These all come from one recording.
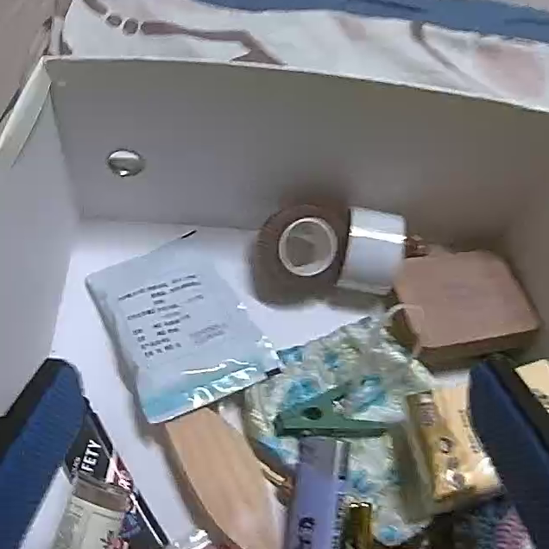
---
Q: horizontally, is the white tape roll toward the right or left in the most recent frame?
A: Right.
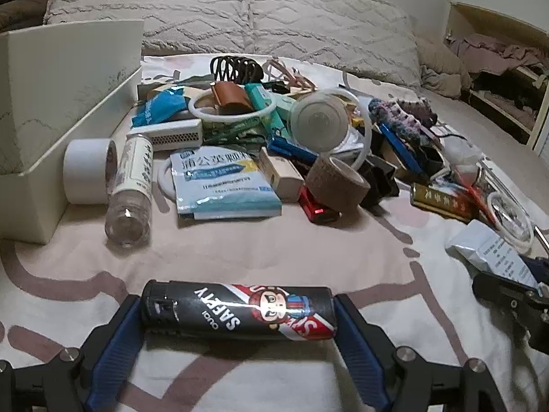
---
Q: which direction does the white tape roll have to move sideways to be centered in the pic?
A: Right.
